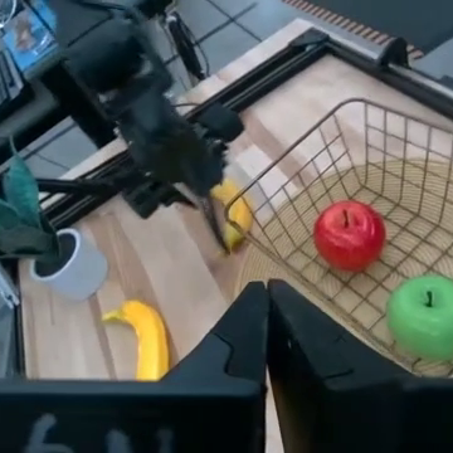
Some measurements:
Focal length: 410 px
From the camera's view, does putting your hand on the right side of the green apple seen at (430, 303) and pushing move the green apple seen at (430, 303) toward the red apple seen at (350, 227)? Answer in JSON. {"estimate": "yes"}
Sweeping your eyes across from the right edge, would the red apple seen at (350, 227) be seen after or before the midpoint? Answer in JSON. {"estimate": "before"}
